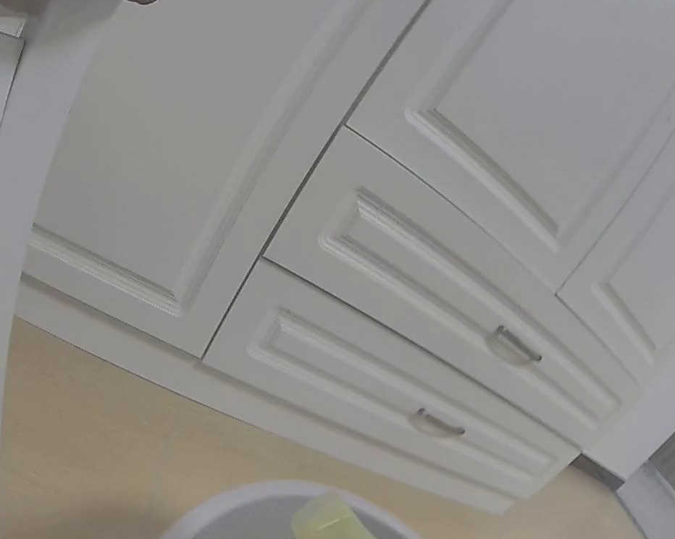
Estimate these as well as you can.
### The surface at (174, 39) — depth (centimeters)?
37.2 centimeters

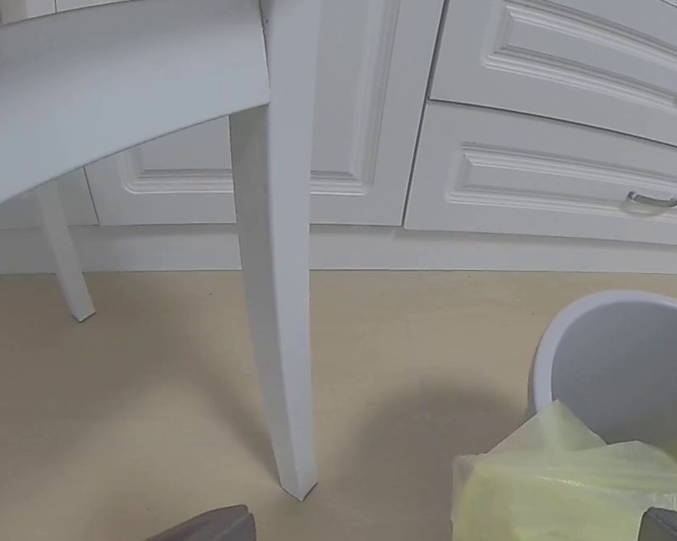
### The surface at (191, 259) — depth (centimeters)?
60.1 centimeters

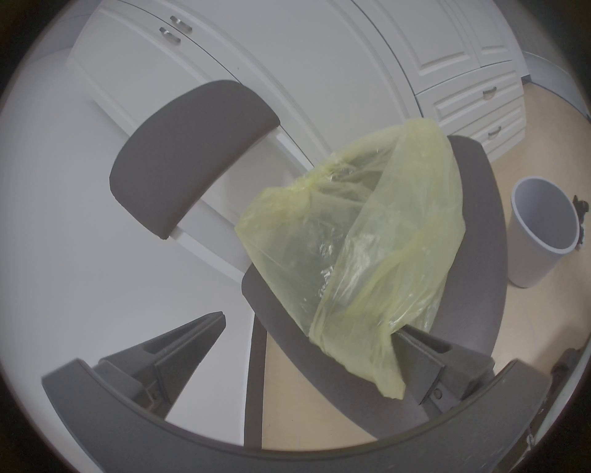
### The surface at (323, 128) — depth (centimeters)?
40.4 centimeters

